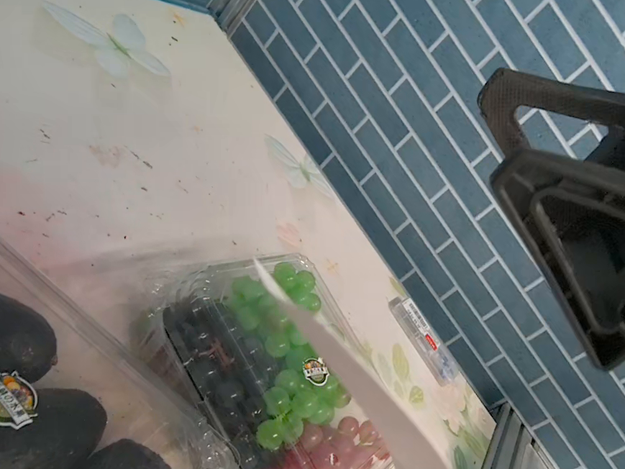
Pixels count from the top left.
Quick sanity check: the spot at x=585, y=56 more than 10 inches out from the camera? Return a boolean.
True

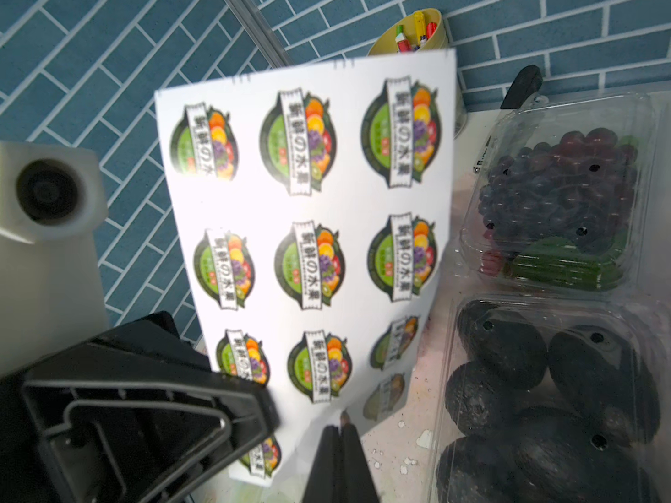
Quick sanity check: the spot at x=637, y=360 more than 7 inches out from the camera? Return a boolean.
True

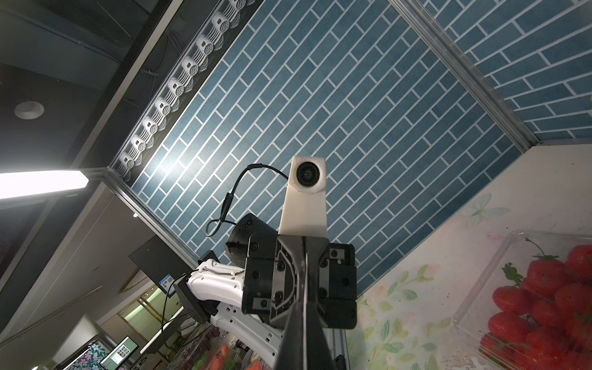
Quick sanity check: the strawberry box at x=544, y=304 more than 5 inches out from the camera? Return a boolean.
True

